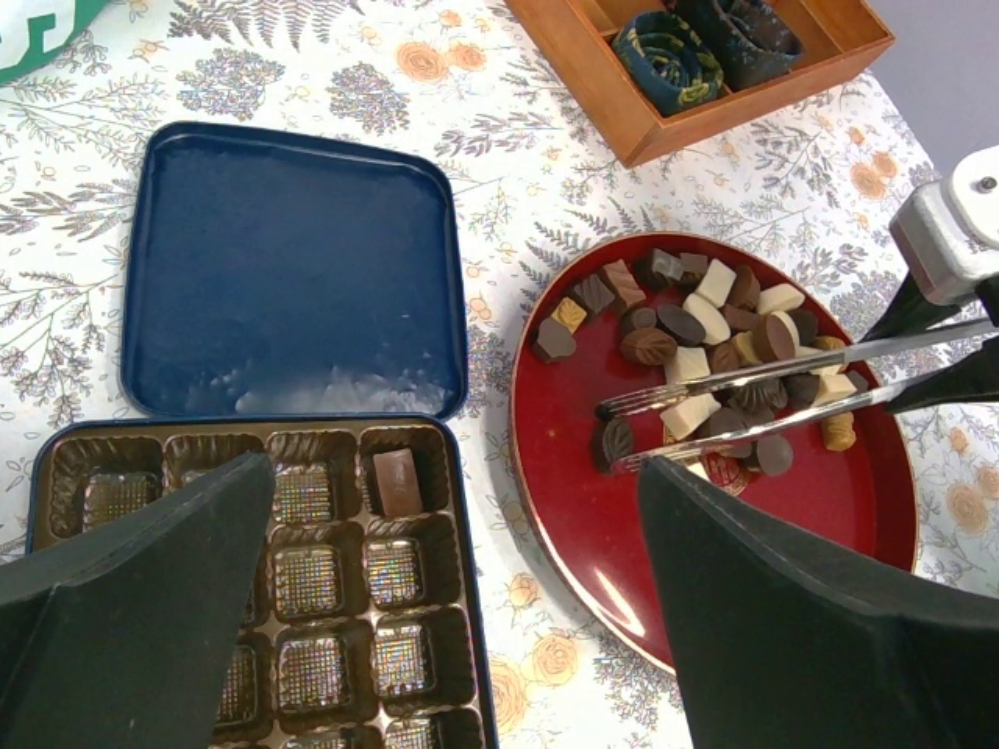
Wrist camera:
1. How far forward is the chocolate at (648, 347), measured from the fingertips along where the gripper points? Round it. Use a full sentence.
In the gripper's forward direction, the gap from the tips to the chocolate at (648, 347) measures 21 centimeters.
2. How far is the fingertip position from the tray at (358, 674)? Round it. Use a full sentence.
From the fingertips, the distance to the tray at (358, 674) comes to 21 centimeters.
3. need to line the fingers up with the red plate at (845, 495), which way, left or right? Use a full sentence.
Relative to the end effector, the red plate at (845, 495) falls on the right.
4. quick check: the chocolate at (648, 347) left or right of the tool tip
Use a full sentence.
To grasp the chocolate at (648, 347), the jaws have to slide right.
